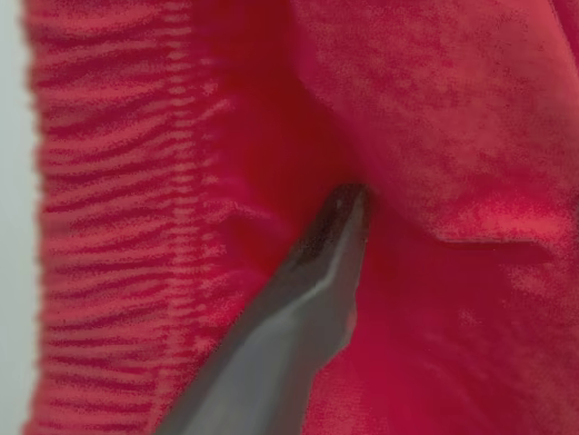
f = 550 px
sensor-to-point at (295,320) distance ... 84 millimeters
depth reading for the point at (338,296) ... 91 millimeters
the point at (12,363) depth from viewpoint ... 796 millimeters
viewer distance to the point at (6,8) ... 733 millimeters
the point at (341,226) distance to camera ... 100 millimeters
